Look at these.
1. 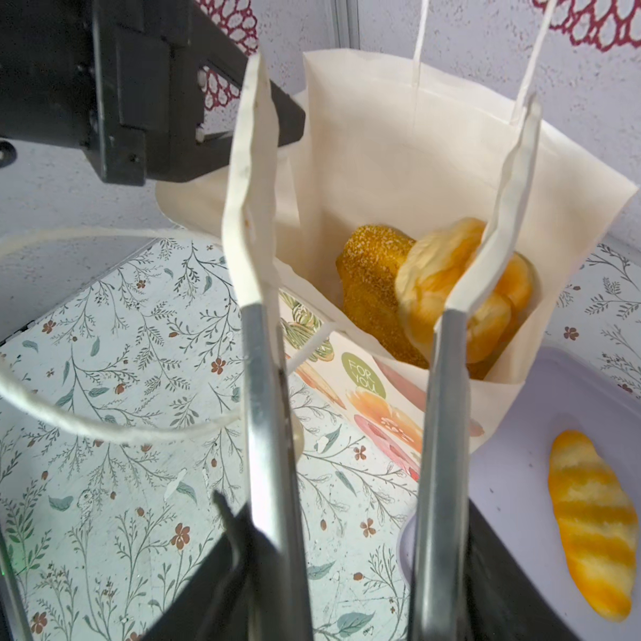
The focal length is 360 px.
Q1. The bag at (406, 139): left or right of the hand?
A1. Right.

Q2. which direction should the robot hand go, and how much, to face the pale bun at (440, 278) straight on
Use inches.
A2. 1.9 inches right / 0.3 inches up.

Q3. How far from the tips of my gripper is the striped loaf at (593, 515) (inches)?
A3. Around 11.7 inches.

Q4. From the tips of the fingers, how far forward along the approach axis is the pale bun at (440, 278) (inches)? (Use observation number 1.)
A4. Around 5.4 inches.

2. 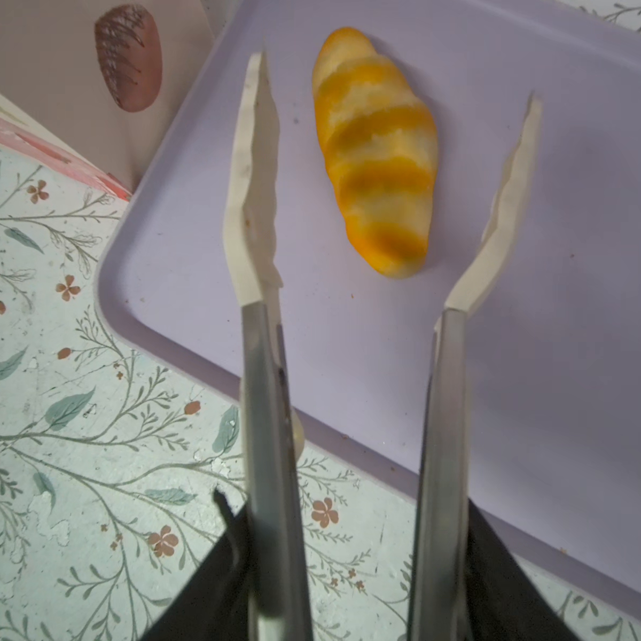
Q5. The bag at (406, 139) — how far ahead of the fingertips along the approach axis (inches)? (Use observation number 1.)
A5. Around 8.2 inches.

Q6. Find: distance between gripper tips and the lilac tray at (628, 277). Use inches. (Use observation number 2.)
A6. Around 7.6 inches.

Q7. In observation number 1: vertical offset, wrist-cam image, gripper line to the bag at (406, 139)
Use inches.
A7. 3.0 inches up.

